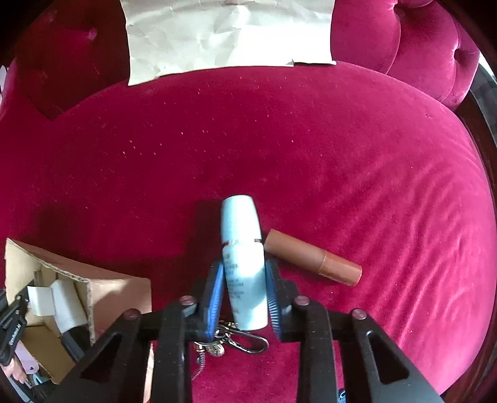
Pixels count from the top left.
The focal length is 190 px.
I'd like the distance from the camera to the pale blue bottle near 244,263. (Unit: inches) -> 4.4in, roughly.
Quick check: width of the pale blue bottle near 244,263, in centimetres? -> I'd estimate 2.6cm.
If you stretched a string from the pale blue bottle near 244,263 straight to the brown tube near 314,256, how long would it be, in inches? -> Estimated: 1.8in.
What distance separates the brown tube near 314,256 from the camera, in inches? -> 4.6in, roughly.
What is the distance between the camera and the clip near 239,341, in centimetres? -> Depth: 11.9cm.
